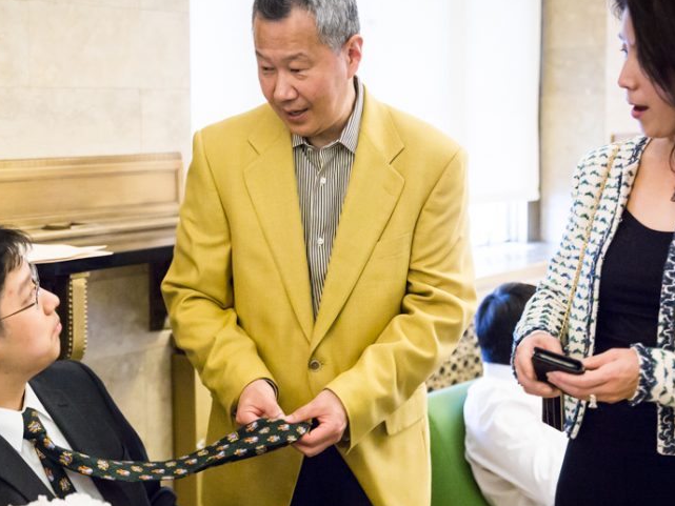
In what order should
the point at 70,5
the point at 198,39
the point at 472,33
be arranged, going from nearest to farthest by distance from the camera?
1. the point at 70,5
2. the point at 198,39
3. the point at 472,33

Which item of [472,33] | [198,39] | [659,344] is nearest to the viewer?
[659,344]

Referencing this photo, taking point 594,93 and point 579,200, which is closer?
point 579,200

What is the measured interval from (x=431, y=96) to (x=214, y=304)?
2558mm

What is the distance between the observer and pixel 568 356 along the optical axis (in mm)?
1852

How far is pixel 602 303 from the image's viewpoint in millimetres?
1923

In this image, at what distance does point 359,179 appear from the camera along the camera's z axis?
222cm

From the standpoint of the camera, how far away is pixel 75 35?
3.04 meters

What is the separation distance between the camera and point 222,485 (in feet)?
7.55

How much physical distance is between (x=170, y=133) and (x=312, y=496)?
1.43 metres

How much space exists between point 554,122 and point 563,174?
24 centimetres

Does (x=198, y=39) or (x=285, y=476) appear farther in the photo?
(x=198, y=39)

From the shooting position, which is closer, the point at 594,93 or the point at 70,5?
the point at 70,5

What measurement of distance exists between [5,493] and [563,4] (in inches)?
156

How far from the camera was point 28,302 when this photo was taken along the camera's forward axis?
1.95 m

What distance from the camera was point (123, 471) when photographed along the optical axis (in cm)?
195

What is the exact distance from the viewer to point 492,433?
289 centimetres

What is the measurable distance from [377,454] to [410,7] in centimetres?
266

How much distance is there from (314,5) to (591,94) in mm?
3198

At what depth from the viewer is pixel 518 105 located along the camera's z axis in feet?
16.6

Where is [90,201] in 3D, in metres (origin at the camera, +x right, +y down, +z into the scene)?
(-0.67, -0.14, 3.06)

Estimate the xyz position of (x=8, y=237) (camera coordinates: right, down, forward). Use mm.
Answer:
(-576, -28, 1963)

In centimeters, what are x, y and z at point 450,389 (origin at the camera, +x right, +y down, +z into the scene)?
(31, 38, 311)
